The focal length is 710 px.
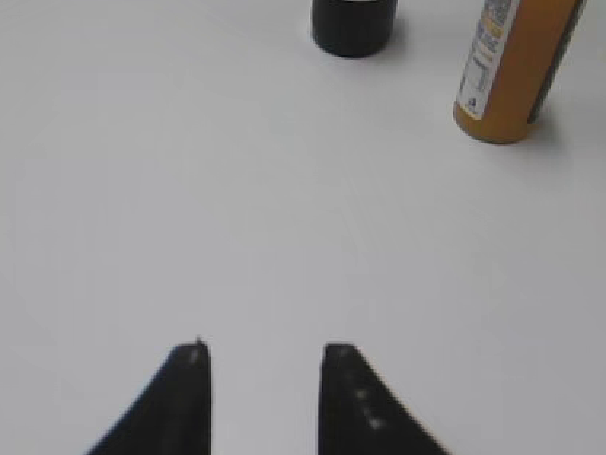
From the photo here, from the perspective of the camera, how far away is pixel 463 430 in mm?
356

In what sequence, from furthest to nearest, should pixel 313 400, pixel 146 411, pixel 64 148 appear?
1. pixel 64 148
2. pixel 313 400
3. pixel 146 411

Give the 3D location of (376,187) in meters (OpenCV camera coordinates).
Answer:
(0.046, -0.025, 0.453)

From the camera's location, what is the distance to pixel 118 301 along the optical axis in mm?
398

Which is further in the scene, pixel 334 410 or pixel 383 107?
pixel 383 107

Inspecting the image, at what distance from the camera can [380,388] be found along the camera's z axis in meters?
0.103

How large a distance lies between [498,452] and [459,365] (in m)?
0.046

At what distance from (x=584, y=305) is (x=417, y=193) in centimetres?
11.3

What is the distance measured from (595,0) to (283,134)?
0.926 feet

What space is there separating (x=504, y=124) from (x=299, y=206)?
14.2 centimetres

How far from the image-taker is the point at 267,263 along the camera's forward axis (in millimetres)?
415

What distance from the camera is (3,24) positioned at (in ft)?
1.830

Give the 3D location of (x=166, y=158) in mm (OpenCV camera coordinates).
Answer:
(-90, -46, 468)

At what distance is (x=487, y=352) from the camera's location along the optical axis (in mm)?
383

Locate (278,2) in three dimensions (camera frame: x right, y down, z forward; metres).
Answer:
(-0.020, -0.183, 0.577)

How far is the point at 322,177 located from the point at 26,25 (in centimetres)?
28.5

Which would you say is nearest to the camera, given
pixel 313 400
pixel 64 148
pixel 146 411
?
pixel 146 411

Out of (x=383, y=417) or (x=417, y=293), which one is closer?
(x=383, y=417)

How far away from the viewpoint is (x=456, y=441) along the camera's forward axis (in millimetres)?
353

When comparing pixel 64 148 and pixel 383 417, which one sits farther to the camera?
pixel 64 148

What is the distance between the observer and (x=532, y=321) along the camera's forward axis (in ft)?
1.297

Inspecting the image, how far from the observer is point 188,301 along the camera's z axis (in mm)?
399

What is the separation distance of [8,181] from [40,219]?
42mm
